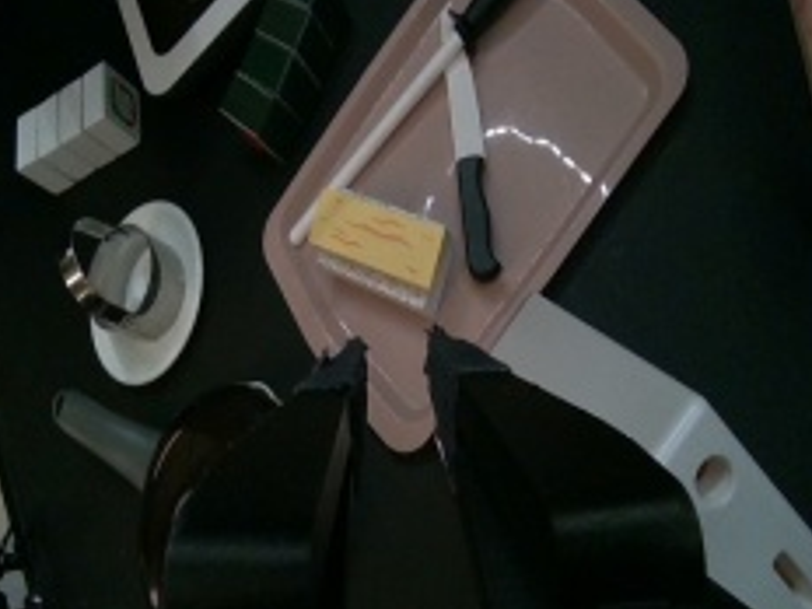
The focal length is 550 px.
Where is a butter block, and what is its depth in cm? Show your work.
Location: (400, 257)
Opposite edges: (311, 224), (443, 272)
Apparent size = sqrt((443 - 311)^2 + (272 - 224)^2) = 140 px
Real size: about 8.1 cm
Depth = focal length * real size / apparent size = 550 * 8.1 / 140 = 31.8 cm
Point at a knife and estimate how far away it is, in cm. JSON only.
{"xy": [467, 138], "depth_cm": 31.8}
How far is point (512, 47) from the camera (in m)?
0.33
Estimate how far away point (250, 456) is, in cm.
7.1
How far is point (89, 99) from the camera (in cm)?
42.0
